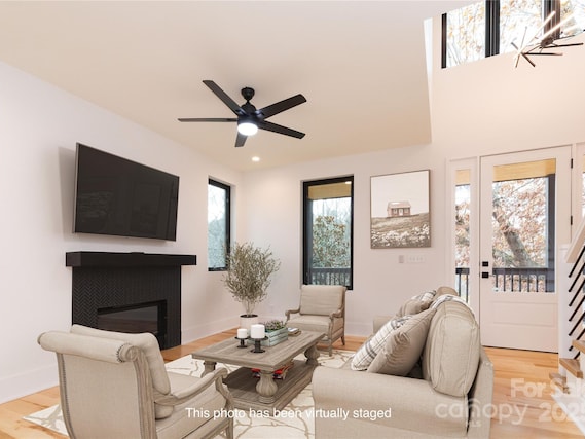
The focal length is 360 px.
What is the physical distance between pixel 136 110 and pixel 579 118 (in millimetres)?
5130

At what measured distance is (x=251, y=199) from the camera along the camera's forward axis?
6.33 metres

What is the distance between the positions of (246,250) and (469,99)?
379 cm

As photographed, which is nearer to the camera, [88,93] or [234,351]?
[234,351]

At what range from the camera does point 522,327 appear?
4.51m

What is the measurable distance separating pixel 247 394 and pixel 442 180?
3753 mm

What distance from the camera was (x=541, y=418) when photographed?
2659mm

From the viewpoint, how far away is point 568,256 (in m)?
3.13

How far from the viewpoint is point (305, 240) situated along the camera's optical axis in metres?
5.97

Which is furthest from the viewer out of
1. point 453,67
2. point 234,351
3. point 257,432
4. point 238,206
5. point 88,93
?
point 238,206

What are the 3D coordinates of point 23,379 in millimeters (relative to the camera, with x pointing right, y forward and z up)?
(-2241, 2951, -1333)

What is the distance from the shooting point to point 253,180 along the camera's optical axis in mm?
6327

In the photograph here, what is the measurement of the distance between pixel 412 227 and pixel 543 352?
2.12 meters

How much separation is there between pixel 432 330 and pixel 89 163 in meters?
3.26

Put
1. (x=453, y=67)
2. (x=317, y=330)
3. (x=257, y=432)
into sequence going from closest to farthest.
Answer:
(x=257, y=432) < (x=317, y=330) < (x=453, y=67)

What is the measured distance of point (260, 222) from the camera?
6.22 meters

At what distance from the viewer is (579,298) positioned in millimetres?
3964

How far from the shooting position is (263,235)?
6166 mm

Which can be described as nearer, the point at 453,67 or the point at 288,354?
the point at 288,354

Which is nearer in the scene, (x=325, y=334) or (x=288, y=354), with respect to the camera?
(x=288, y=354)

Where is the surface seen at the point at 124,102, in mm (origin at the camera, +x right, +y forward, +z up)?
(-1709, 3630, 1194)

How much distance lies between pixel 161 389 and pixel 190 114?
10.0 ft

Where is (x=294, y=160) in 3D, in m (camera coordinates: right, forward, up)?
(0.03, 5.82, 0.95)
